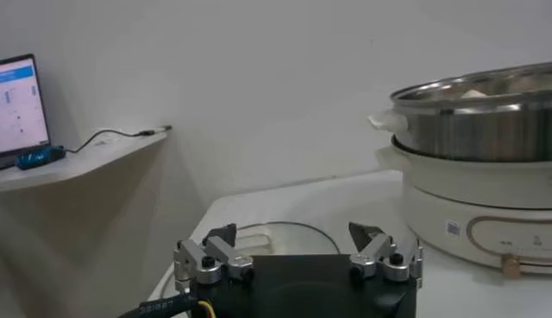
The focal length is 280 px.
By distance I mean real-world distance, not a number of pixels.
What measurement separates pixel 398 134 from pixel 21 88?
89.5cm

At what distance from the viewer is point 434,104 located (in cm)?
33.5

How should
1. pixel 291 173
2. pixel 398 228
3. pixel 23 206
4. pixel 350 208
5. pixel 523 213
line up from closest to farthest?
pixel 523 213
pixel 398 228
pixel 350 208
pixel 291 173
pixel 23 206

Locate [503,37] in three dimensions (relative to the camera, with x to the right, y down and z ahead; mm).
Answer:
(509, -280, 635)

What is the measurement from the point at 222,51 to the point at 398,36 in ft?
1.374

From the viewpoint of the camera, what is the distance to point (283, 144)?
0.747m

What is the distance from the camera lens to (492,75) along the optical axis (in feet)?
1.631

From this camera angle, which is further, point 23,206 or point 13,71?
point 23,206

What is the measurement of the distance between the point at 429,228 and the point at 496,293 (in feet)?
0.339

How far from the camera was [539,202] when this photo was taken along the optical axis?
0.301 meters

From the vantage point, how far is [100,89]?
746mm

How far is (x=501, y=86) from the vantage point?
49.0cm

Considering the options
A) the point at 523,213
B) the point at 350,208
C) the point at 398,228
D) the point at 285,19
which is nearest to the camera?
the point at 523,213

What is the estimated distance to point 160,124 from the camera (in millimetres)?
757

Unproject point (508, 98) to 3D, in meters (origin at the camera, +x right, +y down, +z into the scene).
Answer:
(0.231, -0.063, 0.282)

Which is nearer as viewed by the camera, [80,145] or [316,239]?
[316,239]

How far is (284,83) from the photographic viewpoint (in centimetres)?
70.4

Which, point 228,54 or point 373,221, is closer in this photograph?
point 373,221

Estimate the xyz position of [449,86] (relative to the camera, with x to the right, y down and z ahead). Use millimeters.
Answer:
(311, -135, 510)

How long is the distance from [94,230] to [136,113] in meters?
0.399

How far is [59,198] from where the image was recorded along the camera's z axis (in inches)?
33.06

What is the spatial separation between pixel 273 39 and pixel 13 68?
66.2 centimetres

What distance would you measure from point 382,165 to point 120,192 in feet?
2.407
